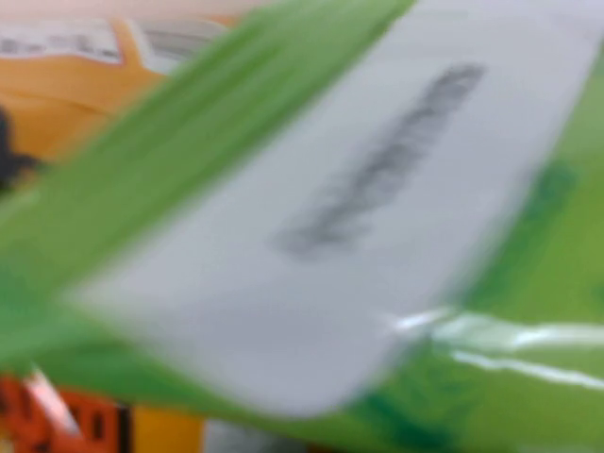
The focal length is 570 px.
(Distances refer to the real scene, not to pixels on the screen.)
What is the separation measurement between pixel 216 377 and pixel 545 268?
0.208 feet

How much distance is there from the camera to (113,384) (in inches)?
3.84

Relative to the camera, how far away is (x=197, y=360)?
9.8 centimetres

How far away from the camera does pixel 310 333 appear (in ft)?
0.329

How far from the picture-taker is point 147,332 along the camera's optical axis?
0.325 ft

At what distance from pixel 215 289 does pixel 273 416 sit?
25 millimetres

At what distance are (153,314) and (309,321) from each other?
0.027m

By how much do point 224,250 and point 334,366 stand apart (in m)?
0.031

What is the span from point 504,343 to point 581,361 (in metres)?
0.012

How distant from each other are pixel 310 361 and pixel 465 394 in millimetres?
27

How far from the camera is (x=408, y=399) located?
9.7cm

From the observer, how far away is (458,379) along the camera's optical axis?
98 millimetres

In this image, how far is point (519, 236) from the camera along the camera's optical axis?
0.112m

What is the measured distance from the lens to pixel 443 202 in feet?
0.385

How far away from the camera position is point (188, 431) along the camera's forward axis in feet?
0.321

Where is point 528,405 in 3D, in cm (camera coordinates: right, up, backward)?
(3.9, -2.9, -9.7)

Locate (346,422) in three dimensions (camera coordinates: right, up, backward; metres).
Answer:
(0.008, -0.032, -0.096)

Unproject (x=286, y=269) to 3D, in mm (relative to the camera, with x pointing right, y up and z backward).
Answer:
(-2, -7, -107)
